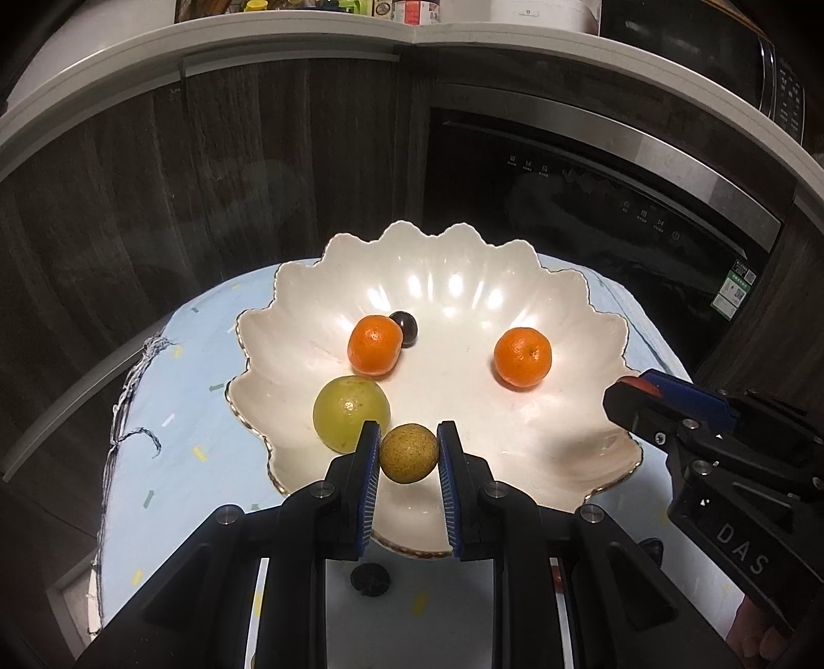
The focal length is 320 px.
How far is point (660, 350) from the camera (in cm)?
27.4
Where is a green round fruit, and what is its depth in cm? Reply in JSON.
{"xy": [345, 408], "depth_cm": 17.4}
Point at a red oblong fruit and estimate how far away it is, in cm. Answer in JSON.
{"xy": [641, 385], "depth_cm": 10.5}
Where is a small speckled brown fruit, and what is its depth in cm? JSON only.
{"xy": [409, 453], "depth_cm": 10.6}
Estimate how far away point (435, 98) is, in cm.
41.9
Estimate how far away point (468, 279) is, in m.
0.294
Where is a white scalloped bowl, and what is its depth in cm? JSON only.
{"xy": [566, 319], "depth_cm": 25.2}
